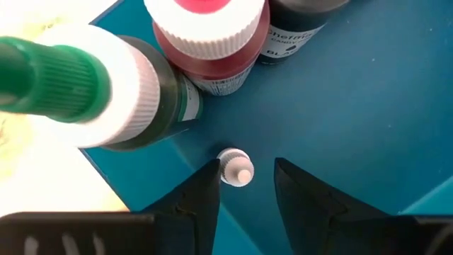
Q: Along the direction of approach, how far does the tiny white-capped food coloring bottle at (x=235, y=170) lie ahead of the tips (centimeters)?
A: 0.5 cm.
